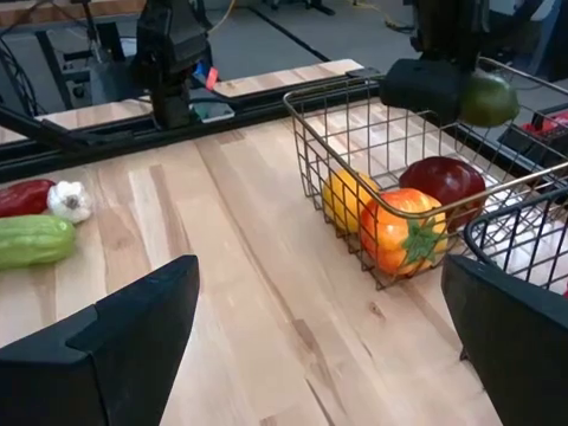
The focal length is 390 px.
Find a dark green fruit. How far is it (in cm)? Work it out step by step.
Position in the image: (489, 110)
Endpoints: (484, 126), (497, 75)
Span in the image = √((497 - 484)² + (126 - 75)²) = 53 px
True span ≈ 4.9 cm
Depth = focal length × true span / span in the image = 390 × 4.9 / 53 = 36.1 cm
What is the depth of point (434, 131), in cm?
57.7
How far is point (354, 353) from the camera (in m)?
0.311
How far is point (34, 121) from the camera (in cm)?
47.7
